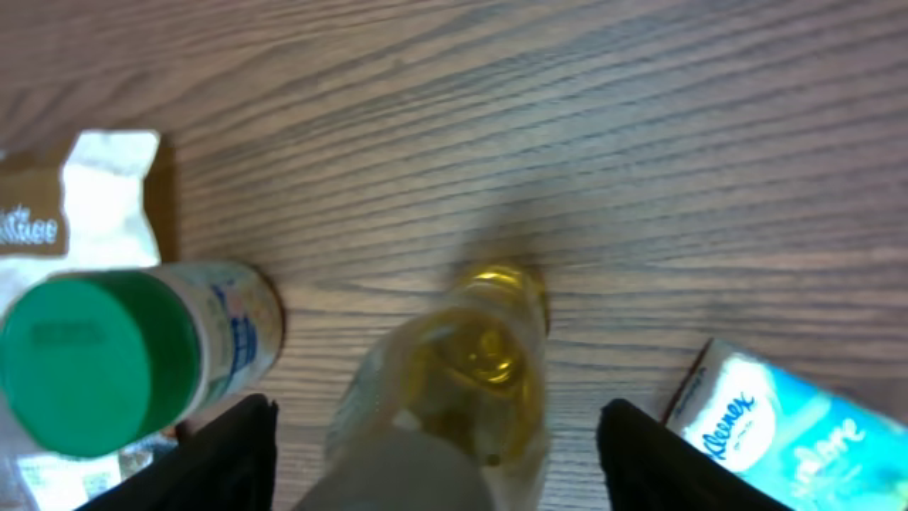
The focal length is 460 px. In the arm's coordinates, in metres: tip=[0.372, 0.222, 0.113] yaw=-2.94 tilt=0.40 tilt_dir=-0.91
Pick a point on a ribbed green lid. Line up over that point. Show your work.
Ribbed green lid: pixel (100, 341)
Where the gripper would land: (499, 311)
Offset right in the picture ≈ -0.130 m
Offset up in the picture ≈ -0.001 m
Picture right, in the arm's axes = (cos(yaw), sin(yaw)) = (cos(-2.94), sin(-2.94)) = (-0.980, -0.200)
Picture up, in the arm's axes = (-sin(yaw), cos(yaw)) = (0.200, -0.980)
Move = offset right × picture right + offset up × picture up = -0.130 × (-0.980, -0.200) + (-0.001) × (0.200, -0.980) = (0.127, 0.027) m
Target = tip + move = (0.372, 0.222) + (0.127, 0.027) = (0.499, 0.249) m
Distance to move = √(0.127² + 0.027²) = 0.130 m
Lined up to begin with (within 0.02 m)? 0.130 ≥ 0.02, so no
